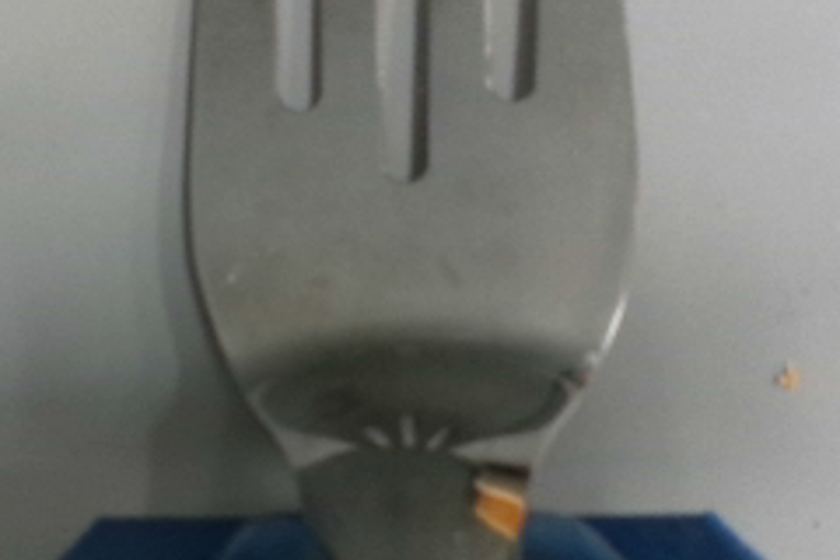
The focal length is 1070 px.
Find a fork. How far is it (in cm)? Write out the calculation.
Pixel: (344, 169)
Endpoints: (194, 252), (628, 252)
Size in pixels = 628 − 194 = 434 px
Physical size ≈ 3.9 cm
Depth = focal length × physical size ÷ size in pixels = 1070 × 3.9 ÷ 434 = 9.6 cm
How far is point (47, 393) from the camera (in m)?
0.10
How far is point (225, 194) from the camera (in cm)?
9.8
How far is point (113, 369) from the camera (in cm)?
10.3
